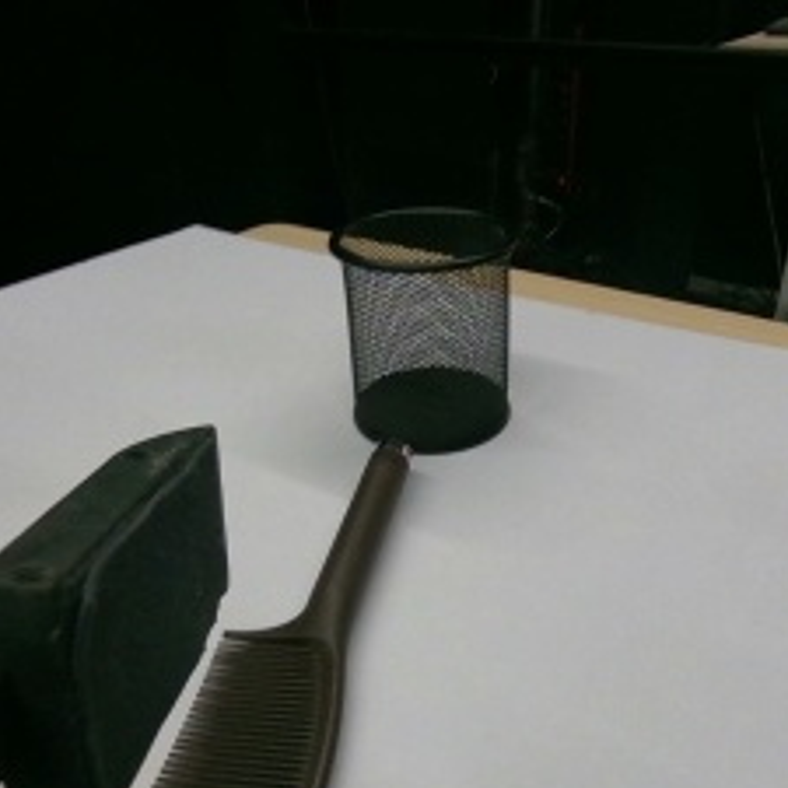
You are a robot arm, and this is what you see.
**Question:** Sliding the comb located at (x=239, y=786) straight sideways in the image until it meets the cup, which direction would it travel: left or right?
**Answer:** Right.

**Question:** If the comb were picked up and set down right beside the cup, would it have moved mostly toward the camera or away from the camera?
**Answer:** Away from the camera.

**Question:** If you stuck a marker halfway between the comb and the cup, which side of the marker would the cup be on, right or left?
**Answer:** Right.

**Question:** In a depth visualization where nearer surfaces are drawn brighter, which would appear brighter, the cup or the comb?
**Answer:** The comb.

